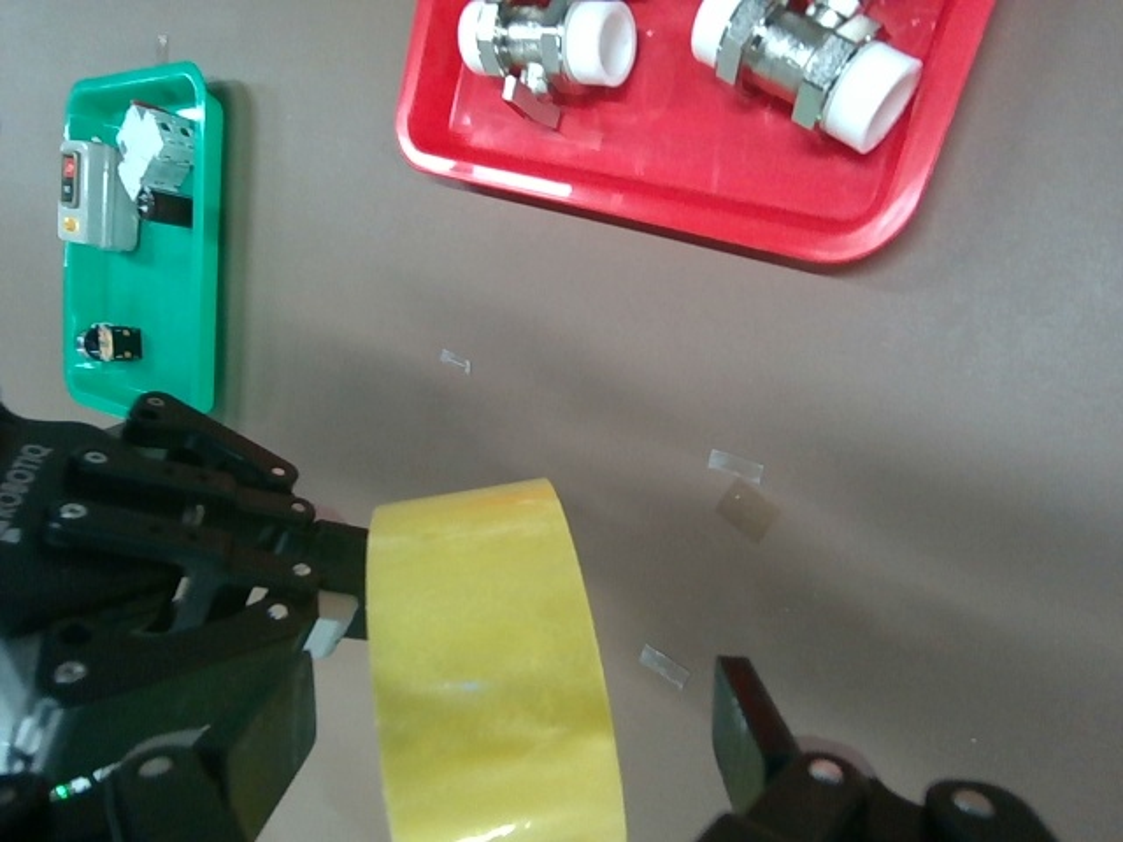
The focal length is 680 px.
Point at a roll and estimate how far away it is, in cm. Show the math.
Position in the image: (500, 676)
Endpoints: (372, 683), (601, 658)
Apparent size = √((601 - 372)² + (683 - 658)²) = 230 px
True size ≈ 5.5 cm
Depth = focal length · true size / apparent size = 680 · 5.5 / 230 = 16.3 cm
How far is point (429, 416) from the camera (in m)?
0.50
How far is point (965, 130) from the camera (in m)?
0.31
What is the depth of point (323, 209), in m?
0.55
